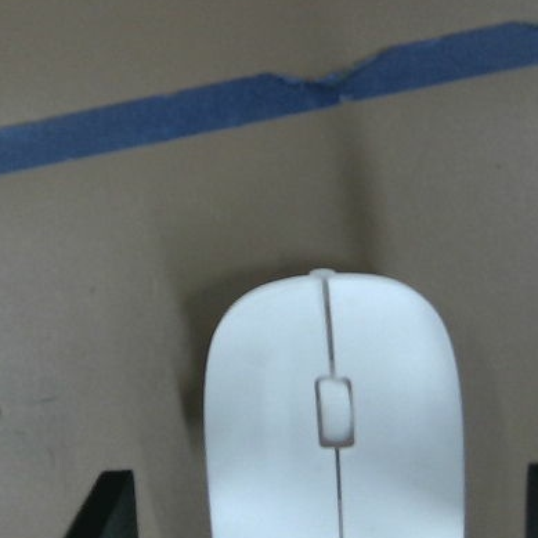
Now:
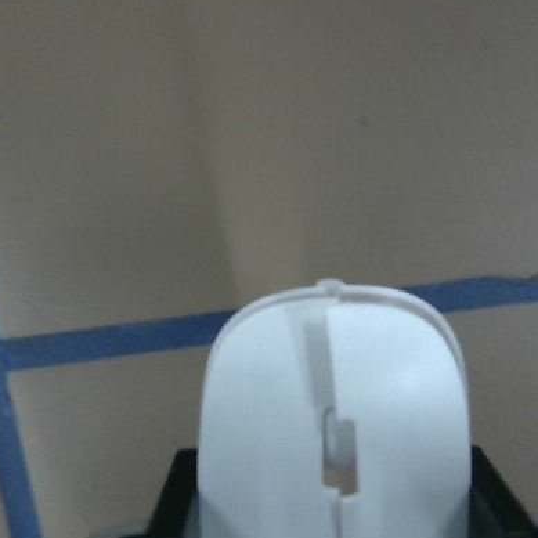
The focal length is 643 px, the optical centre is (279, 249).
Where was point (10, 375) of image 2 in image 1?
out of view
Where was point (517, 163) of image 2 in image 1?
out of view
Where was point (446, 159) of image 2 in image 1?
out of view
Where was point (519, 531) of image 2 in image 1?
on the gripper
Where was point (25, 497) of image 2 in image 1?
out of view
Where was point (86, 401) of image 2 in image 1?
out of view
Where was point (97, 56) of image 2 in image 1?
out of view
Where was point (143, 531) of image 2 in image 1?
on the gripper
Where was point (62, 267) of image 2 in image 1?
out of view
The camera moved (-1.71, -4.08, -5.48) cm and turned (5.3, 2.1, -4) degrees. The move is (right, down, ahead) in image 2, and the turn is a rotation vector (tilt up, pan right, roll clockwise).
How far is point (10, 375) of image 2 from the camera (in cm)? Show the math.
Match in image 1: out of view, so can't triangulate
Depth: about 19.5 cm
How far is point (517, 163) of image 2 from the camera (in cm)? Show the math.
Match in image 1: out of view, so can't triangulate
Depth: about 19.3 cm
